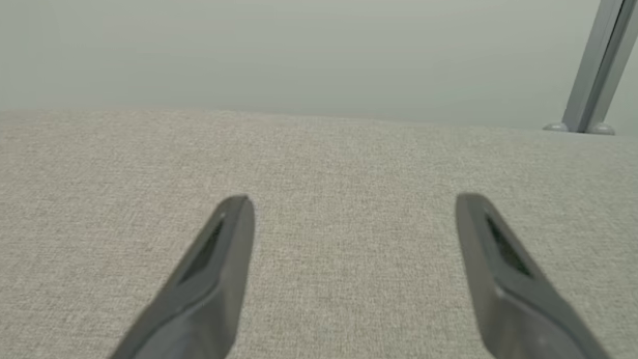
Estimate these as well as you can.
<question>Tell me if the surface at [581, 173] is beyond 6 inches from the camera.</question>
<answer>Yes.</answer>
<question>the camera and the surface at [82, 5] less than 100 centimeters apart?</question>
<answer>Yes.</answer>
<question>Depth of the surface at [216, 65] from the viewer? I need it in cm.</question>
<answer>71.6 centimeters.</answer>
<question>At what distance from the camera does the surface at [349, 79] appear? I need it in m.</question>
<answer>0.707 meters.</answer>
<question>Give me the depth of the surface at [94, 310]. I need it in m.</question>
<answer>0.243 meters.</answer>
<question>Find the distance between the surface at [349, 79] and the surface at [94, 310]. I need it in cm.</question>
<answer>52.6 centimeters.</answer>
